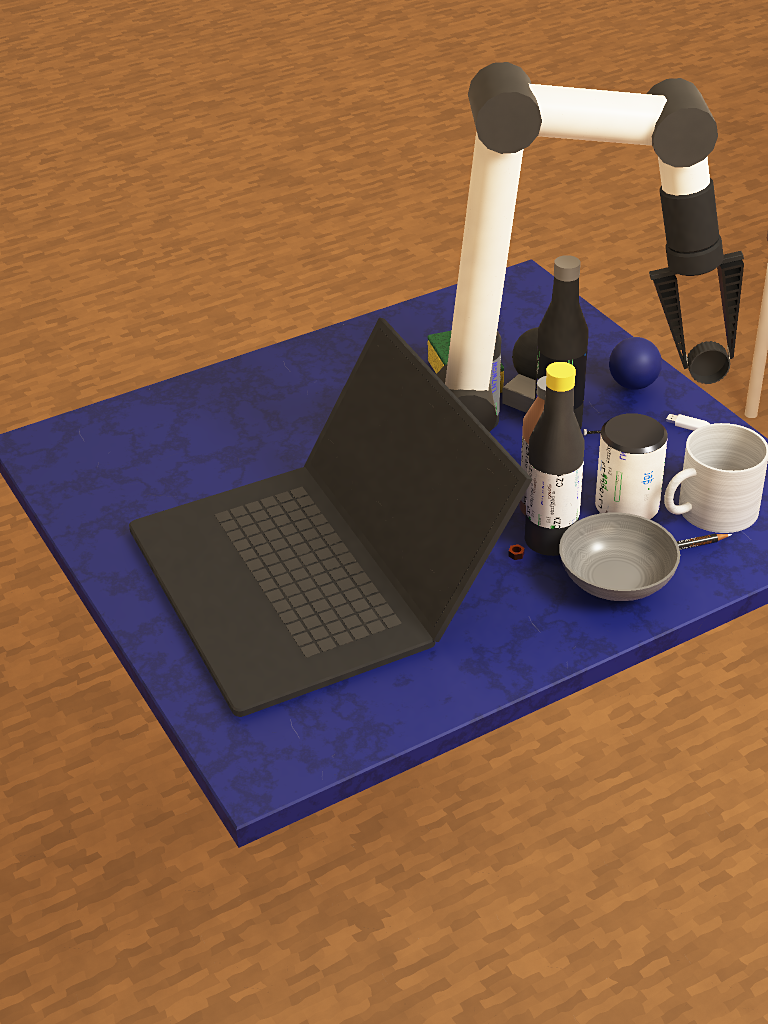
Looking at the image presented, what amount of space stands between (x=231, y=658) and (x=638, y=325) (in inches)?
93.12

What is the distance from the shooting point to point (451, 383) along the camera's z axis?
1.745 meters

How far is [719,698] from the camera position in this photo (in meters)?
2.789

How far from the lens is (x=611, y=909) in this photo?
8.014 feet

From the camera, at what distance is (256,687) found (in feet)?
5.141

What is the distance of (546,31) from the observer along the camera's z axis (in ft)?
16.908

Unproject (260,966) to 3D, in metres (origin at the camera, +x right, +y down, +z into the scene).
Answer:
(-0.190, 0.701, 2.377)

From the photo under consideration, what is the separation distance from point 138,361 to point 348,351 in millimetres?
1713

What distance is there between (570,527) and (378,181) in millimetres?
2828

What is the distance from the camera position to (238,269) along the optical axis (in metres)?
4.000

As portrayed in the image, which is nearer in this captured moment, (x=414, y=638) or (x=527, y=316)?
(x=414, y=638)

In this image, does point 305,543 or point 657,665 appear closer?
point 305,543

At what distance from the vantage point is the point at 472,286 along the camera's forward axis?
1.658 meters

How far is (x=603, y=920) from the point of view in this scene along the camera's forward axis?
7.963ft

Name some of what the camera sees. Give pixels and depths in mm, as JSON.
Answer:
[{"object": "pen", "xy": [701, 540], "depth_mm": 1732}, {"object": "laptop", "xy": [340, 538], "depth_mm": 1744}]

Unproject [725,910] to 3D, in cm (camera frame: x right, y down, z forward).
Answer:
(54.0, 63.0, 243.6)

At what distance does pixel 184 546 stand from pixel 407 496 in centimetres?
26.3
